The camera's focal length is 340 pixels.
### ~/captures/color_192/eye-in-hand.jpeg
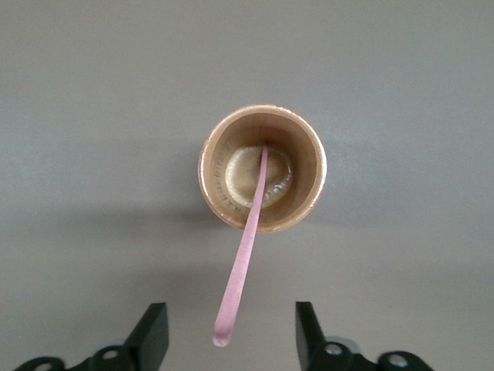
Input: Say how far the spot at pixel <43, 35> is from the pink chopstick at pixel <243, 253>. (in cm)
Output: approximately 31.8 cm
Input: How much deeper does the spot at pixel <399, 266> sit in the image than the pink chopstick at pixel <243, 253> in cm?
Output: approximately 14.8 cm
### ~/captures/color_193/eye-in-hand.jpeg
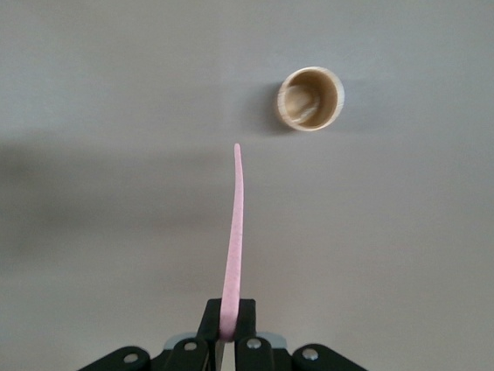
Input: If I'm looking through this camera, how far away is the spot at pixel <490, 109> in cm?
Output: approximately 55.6 cm
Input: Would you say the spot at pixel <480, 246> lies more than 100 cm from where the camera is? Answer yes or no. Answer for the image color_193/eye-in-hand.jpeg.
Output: no
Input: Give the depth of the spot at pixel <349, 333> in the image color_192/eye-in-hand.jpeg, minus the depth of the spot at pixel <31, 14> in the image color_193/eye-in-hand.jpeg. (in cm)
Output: -20.7 cm
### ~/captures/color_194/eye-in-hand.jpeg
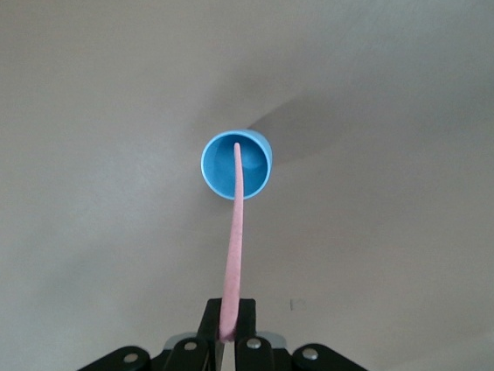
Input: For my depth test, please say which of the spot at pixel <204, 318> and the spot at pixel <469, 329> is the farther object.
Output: the spot at pixel <469, 329>
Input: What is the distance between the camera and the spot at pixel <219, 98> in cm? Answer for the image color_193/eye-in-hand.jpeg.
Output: approximately 56.5 cm
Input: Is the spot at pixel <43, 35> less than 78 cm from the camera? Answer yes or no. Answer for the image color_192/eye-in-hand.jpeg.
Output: yes
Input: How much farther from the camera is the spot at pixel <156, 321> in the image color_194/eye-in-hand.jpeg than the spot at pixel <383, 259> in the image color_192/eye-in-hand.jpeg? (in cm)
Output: 25.0 cm
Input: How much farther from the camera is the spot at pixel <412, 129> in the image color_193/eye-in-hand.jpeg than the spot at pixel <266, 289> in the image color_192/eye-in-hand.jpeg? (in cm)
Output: 22.5 cm
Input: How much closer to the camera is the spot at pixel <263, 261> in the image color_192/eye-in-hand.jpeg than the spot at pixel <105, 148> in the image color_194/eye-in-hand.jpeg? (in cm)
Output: 17.6 cm
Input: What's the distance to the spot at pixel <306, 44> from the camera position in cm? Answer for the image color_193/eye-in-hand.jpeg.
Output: approximately 54.4 cm
